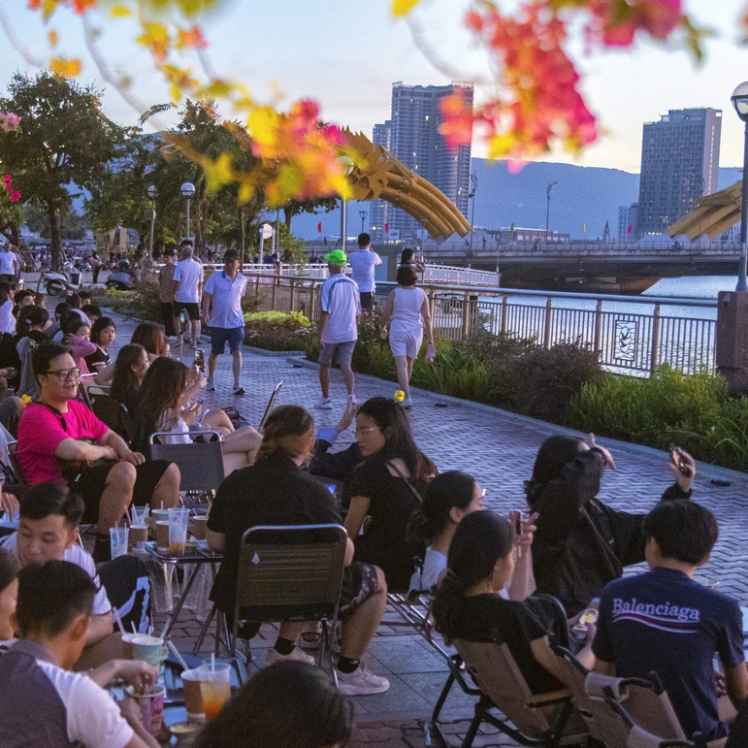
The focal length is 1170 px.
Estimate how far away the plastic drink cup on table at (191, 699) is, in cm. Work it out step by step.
Endpoints: (189, 669), (197, 723)
Actual span ≈ 16.8 cm
Apparent span = √((197 - 189)² + (723 - 669)²) = 55 px
Distance from the camera = focal length · actual span / apparent span = 1170 · 16.8 / 55 = 357.4 cm
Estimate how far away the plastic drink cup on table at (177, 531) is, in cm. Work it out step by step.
Endpoints: (178, 507), (178, 555)
Actual span ≈ 22.8 cm
Apparent span = 555 - 507 = 48 px
Distance from the camera = focal length · actual span / apparent span = 1170 · 22.8 / 48 = 555.8 cm
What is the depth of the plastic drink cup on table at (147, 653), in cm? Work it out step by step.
Endpoints: (132, 651), (165, 651)
Actual span ≈ 10.5 cm
Apparent span = 165 - 132 = 33 px
Distance from the camera = focal length · actual span / apparent span = 1170 · 10.5 / 33 = 372.3 cm
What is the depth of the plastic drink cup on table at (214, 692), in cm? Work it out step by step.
Endpoints: (205, 665), (209, 721)
Actual span ≈ 17.2 cm
Apparent span = √((209 - 205)² + (721 - 665)²) = 56 px
Distance from the camera = focal length · actual span / apparent span = 1170 · 17.2 / 56 = 359.4 cm
